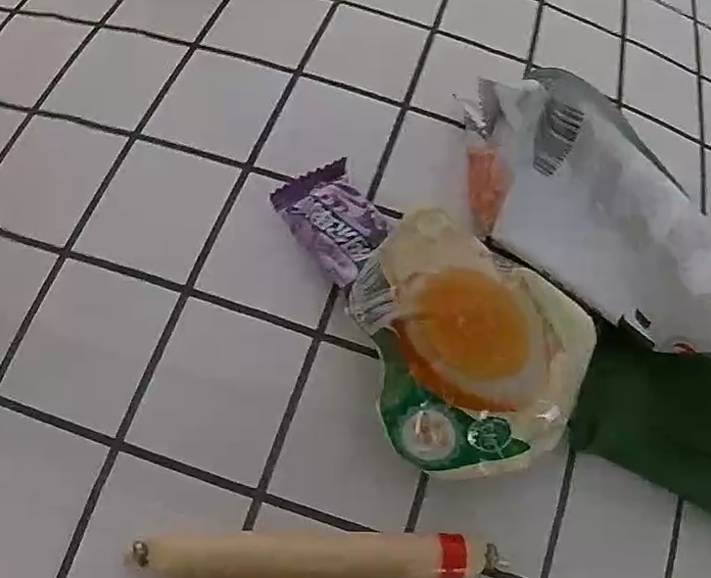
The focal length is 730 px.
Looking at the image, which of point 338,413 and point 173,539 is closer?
point 173,539

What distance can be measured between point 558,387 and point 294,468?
69 millimetres

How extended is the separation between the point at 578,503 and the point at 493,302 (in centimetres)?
6.2

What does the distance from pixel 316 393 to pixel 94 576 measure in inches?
2.92

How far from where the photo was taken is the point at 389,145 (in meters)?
0.240

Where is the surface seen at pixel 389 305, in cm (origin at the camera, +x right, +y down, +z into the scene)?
(0.8, 0.4, 18.2)

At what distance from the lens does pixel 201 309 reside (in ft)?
0.653

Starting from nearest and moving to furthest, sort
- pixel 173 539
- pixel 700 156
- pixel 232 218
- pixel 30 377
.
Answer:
pixel 173 539 → pixel 30 377 → pixel 232 218 → pixel 700 156

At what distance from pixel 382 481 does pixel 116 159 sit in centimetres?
12.8

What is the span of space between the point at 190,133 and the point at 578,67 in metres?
0.157

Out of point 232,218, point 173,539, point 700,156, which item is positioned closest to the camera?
point 173,539

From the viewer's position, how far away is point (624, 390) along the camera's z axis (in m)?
0.201

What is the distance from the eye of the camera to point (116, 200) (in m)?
0.213

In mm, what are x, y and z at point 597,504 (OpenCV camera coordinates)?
(68, 57, 190)

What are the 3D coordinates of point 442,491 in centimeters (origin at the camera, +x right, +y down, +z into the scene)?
(2.3, 5.2, 18.4)

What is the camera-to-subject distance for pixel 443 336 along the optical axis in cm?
17.4

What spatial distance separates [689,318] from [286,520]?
0.124 meters

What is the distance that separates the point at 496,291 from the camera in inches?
7.07

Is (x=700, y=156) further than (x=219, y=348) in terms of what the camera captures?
Yes

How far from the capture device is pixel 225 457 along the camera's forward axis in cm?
17.9

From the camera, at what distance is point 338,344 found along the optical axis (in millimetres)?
201

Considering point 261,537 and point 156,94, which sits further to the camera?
point 156,94

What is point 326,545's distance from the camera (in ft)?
0.537
